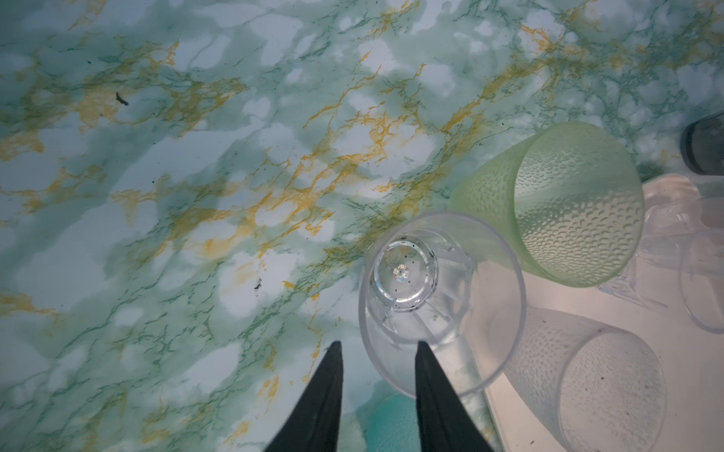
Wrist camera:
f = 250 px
**Can you tell if the point at 603,87 is closer to the camera than the point at 160,323? Reply YES or NO.**
NO

**is the point at 171,294 nearer to camera compared to the point at 527,107
Reply YES or NO.**
YES

**How much distance separates the camera from the point at 124,277 in cm? Roughly is fine.**
about 18 centimeters

**Tell me how far into the scene the point at 109,424 sits, measured from the camera. In cm, please. Roughly is fine.**
about 17 centimeters

